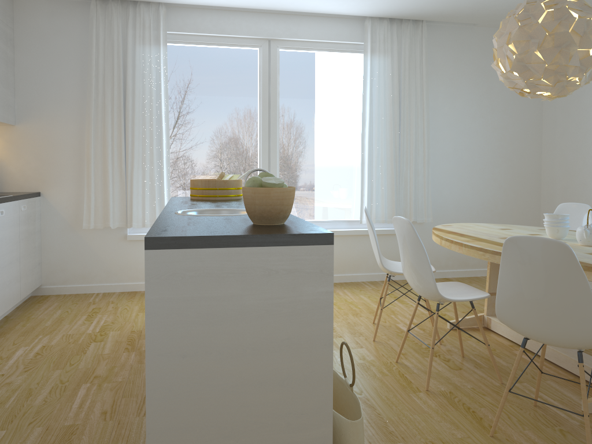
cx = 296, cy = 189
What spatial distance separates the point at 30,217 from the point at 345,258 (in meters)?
2.97

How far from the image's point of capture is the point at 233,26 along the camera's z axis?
16.3 feet

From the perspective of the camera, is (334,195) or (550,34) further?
(334,195)

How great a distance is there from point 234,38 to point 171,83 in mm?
756

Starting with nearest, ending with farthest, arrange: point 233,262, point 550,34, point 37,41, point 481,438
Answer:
point 233,262, point 481,438, point 550,34, point 37,41

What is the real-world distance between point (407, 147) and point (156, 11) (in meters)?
2.80

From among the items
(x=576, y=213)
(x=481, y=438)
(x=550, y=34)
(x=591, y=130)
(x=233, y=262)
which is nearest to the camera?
(x=233, y=262)

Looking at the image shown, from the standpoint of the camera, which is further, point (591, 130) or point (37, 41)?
point (591, 130)

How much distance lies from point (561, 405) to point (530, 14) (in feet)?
6.89

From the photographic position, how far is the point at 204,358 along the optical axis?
1.61m

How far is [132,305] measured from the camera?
4357 millimetres

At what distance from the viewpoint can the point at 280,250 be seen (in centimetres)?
165

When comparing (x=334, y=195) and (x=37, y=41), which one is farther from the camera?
(x=334, y=195)

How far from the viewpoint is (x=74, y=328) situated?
3.73 metres

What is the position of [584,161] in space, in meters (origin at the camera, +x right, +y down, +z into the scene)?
(2.87, -0.28, 5.10)

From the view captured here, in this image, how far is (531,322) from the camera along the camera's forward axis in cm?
210

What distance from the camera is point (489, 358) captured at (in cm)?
315

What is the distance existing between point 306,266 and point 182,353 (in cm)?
47

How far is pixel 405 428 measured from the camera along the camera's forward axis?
230 centimetres

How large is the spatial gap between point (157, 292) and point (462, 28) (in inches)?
193

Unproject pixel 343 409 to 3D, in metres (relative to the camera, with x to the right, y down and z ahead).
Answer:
(0.19, 0.89, 2.08)

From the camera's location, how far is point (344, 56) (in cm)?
530

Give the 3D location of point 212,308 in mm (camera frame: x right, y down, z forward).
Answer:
(-263, 374, 1613)
